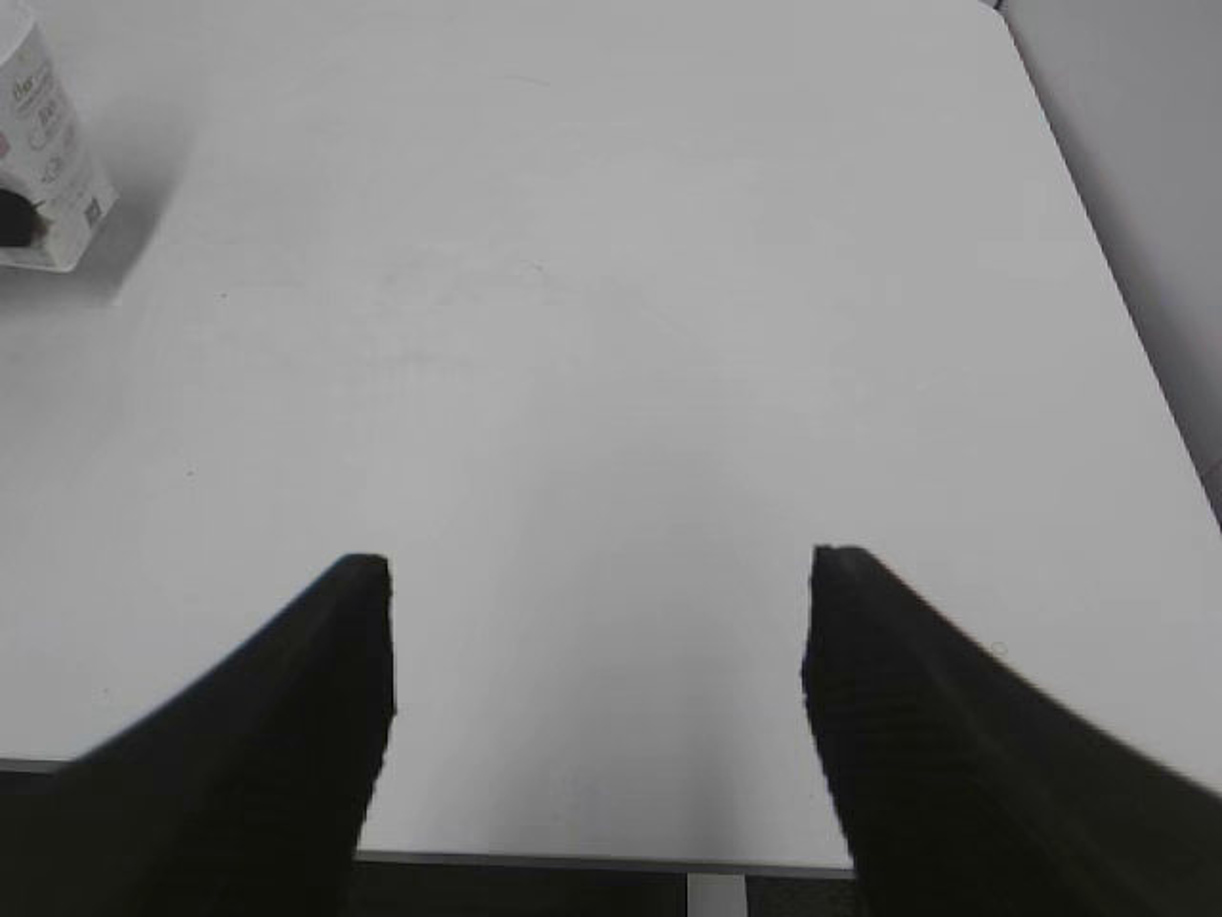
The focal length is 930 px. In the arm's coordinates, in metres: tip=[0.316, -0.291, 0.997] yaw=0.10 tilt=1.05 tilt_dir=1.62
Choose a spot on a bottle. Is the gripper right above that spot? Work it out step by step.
Bottle: at (48, 134)
Where the gripper would land: (532, 912)
Gap right in the image: about -0.215 m
Gap up in the image: about 0.284 m
Image right, in the arm's axes = (cos(yaw), sin(yaw)) = (cos(0.10), sin(0.10)) = (0.995, 0.100)
Image up, in the arm's axes = (-sin(yaw), cos(yaw)) = (-0.100, 0.995)
Move = gap right * image right + gap up * image up = -0.215 * (0.995, 0.100) + 0.284 * (-0.100, 0.995) = (-0.242, 0.261) m
New position = tip + move = (0.316, -0.291) + (-0.242, 0.261) = (0.074, -0.030) m
Length of the move = sqrt((-0.242)^2 + 0.261^2) = 0.356 m
Lined up (within 0.02 m)? 0.356 >= 0.02, so no
